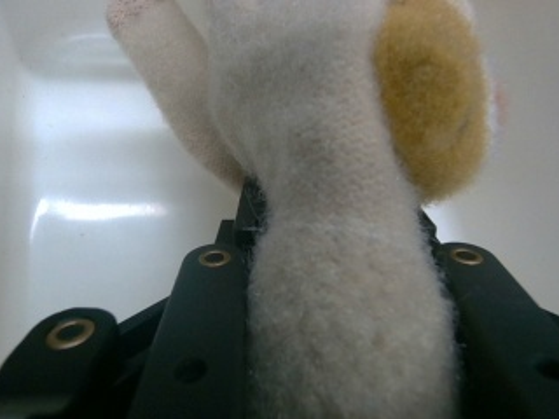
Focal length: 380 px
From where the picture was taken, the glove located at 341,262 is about 0.066 meters away.
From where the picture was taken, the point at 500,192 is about 0.205 meters away.
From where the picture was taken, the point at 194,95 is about 0.109 meters away.
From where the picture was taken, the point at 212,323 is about 0.062 meters away.
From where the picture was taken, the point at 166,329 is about 0.061 meters away.
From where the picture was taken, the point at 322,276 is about 0.066 meters away.
